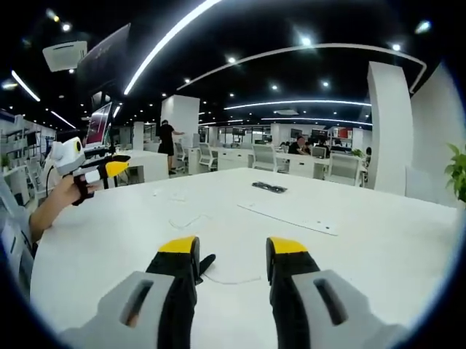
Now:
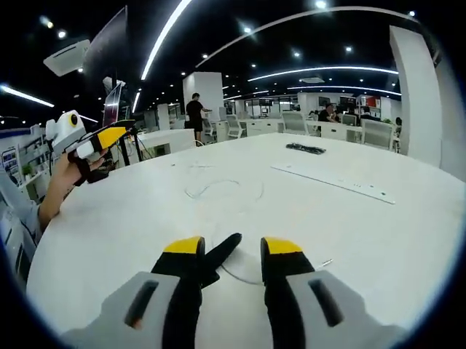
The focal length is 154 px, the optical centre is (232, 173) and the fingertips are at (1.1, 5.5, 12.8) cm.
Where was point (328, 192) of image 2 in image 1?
[280, 228]
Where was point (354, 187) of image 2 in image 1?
[303, 223]
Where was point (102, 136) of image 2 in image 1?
[109, 167]
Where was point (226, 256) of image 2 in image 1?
[205, 269]
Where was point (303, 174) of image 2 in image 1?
[264, 213]
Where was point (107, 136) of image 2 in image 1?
[112, 168]
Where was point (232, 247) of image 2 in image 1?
[209, 263]
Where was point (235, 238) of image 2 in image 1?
[211, 257]
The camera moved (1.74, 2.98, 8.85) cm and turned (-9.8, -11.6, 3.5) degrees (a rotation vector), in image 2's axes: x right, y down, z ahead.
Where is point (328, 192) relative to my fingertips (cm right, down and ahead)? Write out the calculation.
Same point in image 1: (280, 228)
Lens distortion: too large to triangulate
Depth by eye ≈ 24.1 cm
Right of the camera ≈ 17.4 cm
Down from the camera ≈ 3.5 cm
Offset = (right, down, depth) - fingertips = (17.4, 3.5, 24.1) - (1.1, 5.5, 12.8) = (16.3, -2.0, 11.3) cm
Is that point where the fingertips would close? no
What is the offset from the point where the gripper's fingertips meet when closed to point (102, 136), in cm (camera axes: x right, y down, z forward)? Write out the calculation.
Same point in image 1: (109, 167)
Lens distortion: too large to triangulate
Depth by eye ≈ 18.5 cm
Right of the camera ≈ -22.0 cm
Down from the camera ≈ -6.2 cm
Offset = (right, down, depth) - fingertips = (-22.0, -6.2, 18.5) - (1.1, 5.5, 12.8) = (-23.1, -11.7, 5.7) cm
Is that point where the fingertips would close? no
